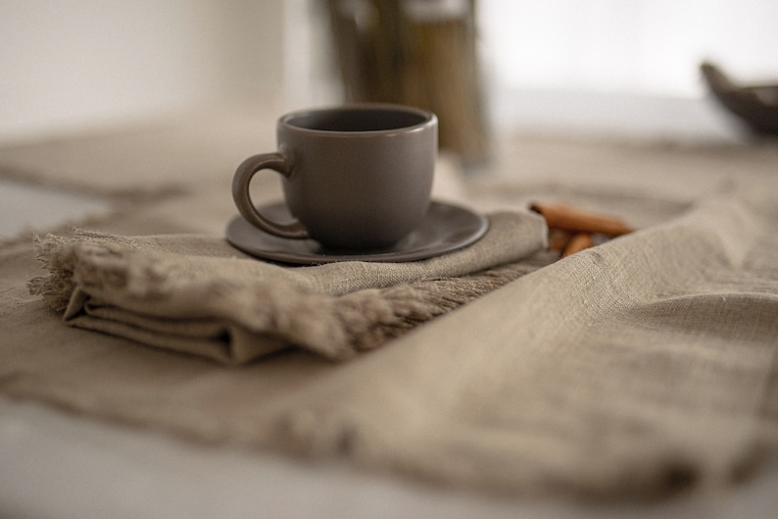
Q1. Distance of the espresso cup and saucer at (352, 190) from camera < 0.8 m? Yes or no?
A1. Yes.

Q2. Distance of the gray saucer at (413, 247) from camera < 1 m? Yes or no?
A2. Yes.

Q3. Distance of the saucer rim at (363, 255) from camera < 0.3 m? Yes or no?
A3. No.

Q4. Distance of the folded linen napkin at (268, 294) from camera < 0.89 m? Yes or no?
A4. Yes.

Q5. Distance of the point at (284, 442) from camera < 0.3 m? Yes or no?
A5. No.

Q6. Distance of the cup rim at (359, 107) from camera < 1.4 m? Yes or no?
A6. Yes.

